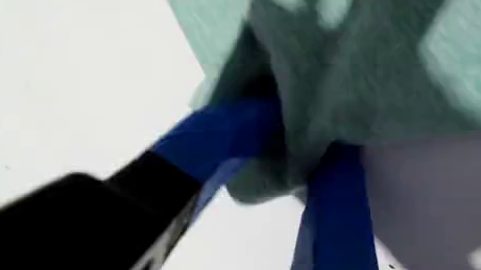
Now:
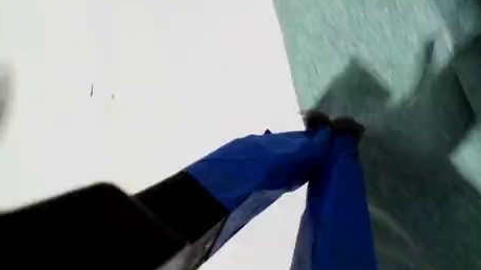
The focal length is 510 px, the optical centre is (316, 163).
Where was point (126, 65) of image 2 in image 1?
out of view
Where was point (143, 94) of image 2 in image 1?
out of view
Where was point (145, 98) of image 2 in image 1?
out of view
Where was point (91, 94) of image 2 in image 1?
out of view
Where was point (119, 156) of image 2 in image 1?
out of view
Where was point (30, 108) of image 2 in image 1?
out of view
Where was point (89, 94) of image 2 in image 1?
out of view
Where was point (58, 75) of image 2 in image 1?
out of view
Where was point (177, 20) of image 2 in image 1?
out of view
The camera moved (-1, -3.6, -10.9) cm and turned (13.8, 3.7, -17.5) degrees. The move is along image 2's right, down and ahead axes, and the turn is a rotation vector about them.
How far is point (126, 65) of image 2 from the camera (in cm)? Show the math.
Same point in image 1: out of view, so can't triangulate
Depth by eye ~ 29.1 cm
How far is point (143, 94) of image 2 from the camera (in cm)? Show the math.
Same point in image 1: out of view, so can't triangulate
Depth by eye ~ 28.6 cm
